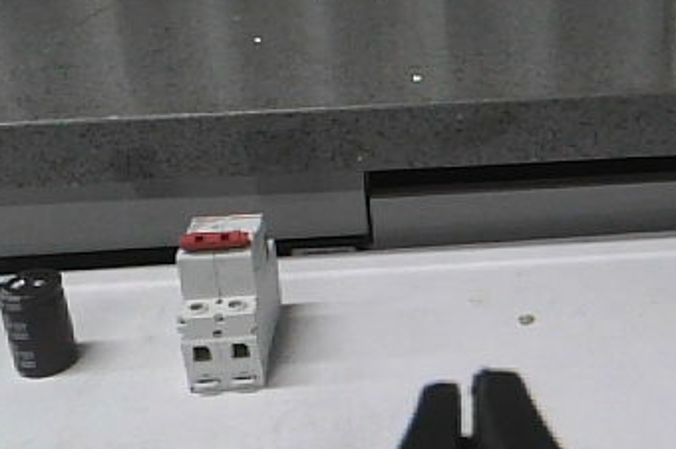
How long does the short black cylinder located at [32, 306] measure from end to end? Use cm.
5.2 centimetres
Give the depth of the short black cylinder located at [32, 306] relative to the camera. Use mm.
470 millimetres
